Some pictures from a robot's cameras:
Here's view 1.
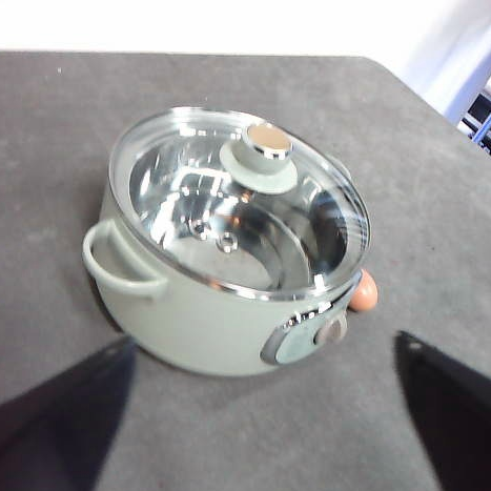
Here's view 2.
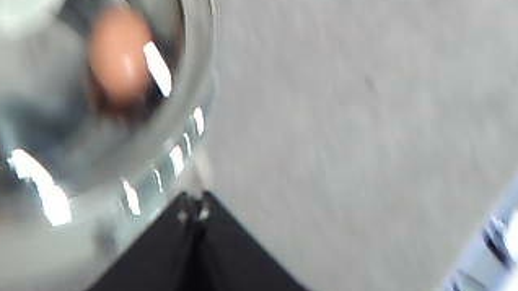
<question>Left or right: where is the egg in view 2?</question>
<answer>left</answer>
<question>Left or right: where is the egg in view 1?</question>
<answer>right</answer>
